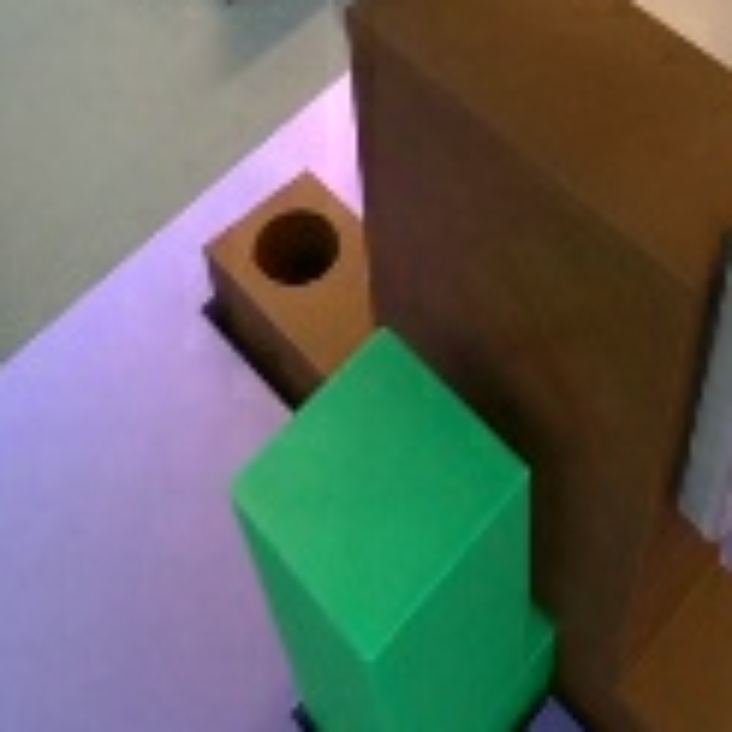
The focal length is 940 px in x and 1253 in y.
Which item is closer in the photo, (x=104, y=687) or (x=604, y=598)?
(x=604, y=598)

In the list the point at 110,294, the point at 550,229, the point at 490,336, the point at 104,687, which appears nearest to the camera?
the point at 550,229

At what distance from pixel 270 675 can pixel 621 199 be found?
0.098m

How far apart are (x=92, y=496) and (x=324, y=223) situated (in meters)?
0.074

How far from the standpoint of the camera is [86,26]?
38.1 cm

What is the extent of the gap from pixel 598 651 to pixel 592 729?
0.014 metres

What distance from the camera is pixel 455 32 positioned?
0.455ft

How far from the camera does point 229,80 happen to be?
35.6 cm

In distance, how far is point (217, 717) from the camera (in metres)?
0.172

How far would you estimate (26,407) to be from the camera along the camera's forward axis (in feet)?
0.709

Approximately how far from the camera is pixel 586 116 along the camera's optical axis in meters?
0.126

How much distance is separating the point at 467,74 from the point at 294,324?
8.9 centimetres

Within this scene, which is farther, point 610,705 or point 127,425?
point 127,425

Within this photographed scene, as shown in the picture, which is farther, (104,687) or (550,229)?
(104,687)

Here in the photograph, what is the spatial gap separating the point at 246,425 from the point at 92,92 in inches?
7.47

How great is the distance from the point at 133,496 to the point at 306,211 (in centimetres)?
6.9

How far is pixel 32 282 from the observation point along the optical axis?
316mm

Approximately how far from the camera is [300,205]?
23.6 cm

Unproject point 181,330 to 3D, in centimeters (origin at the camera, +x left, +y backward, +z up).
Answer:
(4.1, -22.2, 0.6)

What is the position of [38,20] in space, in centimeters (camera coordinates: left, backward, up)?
(12.2, -38.6, 9.7)

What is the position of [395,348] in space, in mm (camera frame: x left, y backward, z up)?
(-5, -139, 2)

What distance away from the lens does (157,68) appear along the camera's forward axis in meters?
0.364

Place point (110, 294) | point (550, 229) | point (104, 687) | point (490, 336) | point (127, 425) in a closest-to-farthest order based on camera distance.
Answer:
1. point (550, 229)
2. point (490, 336)
3. point (104, 687)
4. point (127, 425)
5. point (110, 294)
